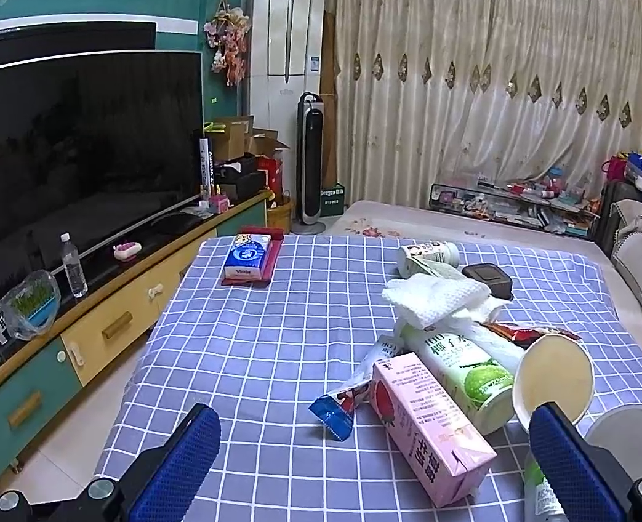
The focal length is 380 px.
Q: Check whether the spot at pixel (525, 74) lies at a greater depth than the spot at pixel (619, 237).
A: yes
Q: Could you estimate how far the spot at pixel (530, 52) is from the camera, in metres?
A: 2.20 m
Q: How far from the spot at pixel (545, 79) is the spot at pixel (530, 52), in metres?
A: 0.23 m
Q: How much is the distance from the spot at pixel (125, 344) to the spot at pixel (619, 237), in metres?
A: 2.65 m
Q: The spot at pixel (277, 212) is how far from the camera, in metres?
A: 2.45 m
Q: i need the depth for the spot at pixel (545, 79)
Answer in metres.
A: 2.24 m
